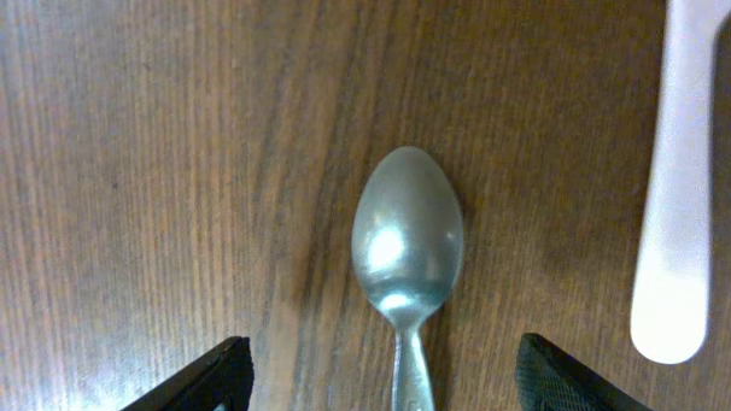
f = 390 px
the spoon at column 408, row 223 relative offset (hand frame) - Right 0.006 meters, then up 0.027 meters, then forward 0.018 meters.
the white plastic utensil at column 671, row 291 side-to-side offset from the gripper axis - Right 0.087 meters.
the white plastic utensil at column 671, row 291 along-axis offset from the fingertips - 0.025 meters.
